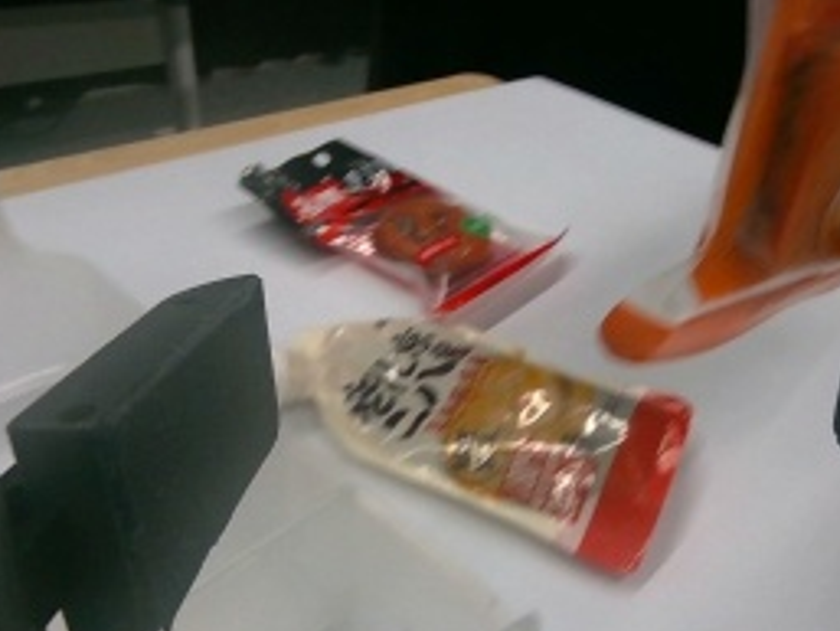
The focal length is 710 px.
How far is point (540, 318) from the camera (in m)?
0.359
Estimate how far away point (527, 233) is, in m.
0.393
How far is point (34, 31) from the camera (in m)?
1.539
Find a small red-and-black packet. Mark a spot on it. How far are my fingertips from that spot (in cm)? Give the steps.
Where the fingertips would meet: at (544, 306), depth ≈ 10.8 cm
Small red-and-black packet: at (361, 207), depth ≈ 38.7 cm
Ahead = object depth - fingertip depth = 38.7 - 10.8 = 27.9 cm
Right of the fingertips ≈ -8.8 cm
Down from the fingertips ≈ -6.6 cm
Straight-line distance = √(ahead² + right² + down²) = √(27.9² + (-8.8)² + (-6.6)²) = 30.0 cm
